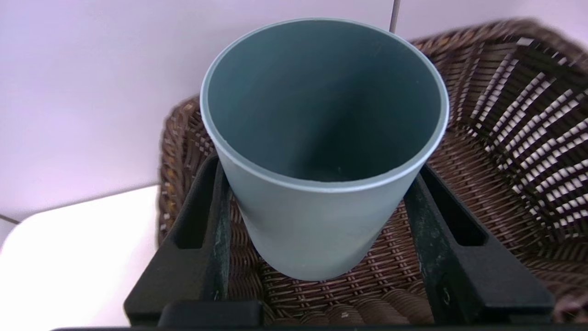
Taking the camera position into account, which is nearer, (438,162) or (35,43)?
(35,43)

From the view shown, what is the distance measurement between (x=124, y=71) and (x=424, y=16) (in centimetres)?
22.3

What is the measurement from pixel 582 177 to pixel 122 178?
1.299 ft

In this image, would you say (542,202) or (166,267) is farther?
(542,202)

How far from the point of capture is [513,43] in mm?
233

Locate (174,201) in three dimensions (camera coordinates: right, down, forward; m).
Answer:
(-0.073, 0.023, 0.184)

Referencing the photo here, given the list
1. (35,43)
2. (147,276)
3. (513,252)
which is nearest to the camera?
(147,276)

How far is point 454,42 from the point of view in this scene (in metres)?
0.229

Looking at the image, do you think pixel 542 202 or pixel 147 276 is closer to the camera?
pixel 147 276

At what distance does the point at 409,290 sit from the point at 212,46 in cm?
22.9

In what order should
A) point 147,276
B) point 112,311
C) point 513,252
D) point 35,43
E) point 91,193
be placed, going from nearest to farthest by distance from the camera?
point 147,276 → point 35,43 → point 513,252 → point 112,311 → point 91,193

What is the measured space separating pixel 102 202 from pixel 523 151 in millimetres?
416

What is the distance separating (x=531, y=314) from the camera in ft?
0.216

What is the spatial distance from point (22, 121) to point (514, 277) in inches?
12.32

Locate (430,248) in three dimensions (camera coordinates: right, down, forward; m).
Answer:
(0.044, 0.027, 0.093)

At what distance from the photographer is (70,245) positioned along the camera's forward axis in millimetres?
302

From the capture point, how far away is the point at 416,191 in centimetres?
10.4

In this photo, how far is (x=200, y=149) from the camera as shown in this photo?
22.3 centimetres

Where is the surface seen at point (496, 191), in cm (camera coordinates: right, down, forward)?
(18.1, 2.5, 25.9)

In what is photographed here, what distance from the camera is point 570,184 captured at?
0.216m

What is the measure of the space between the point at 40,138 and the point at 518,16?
404 mm

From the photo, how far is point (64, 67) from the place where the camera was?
19.9cm

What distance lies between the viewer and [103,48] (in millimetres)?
194
